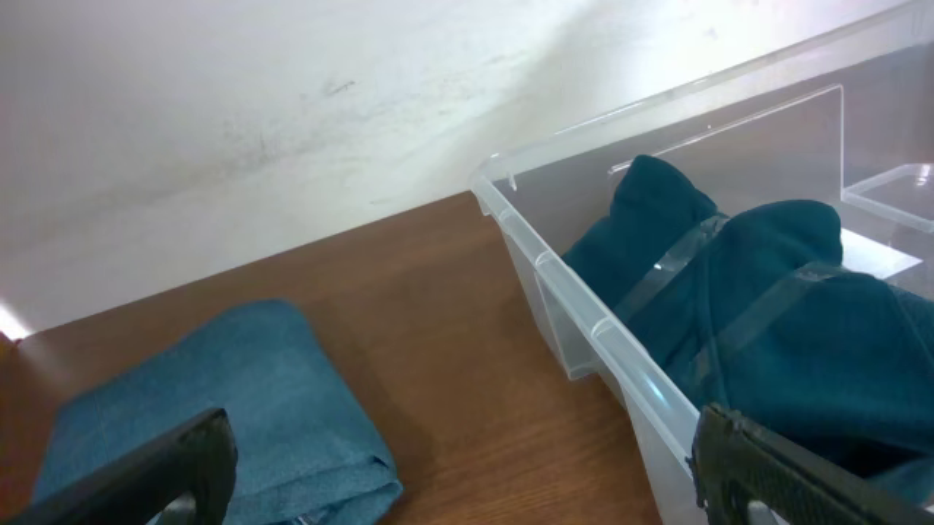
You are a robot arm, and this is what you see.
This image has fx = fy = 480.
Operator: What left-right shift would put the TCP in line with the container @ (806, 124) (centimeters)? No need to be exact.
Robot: Right 24 cm.
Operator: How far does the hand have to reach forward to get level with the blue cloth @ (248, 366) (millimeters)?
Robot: 195 mm.
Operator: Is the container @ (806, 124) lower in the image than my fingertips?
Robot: No.
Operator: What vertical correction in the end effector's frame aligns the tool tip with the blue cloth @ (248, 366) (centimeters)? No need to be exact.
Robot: Down 14 cm.
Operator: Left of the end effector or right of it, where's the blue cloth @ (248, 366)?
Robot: Left.
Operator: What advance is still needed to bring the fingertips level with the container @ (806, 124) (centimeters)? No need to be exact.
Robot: 28 cm.
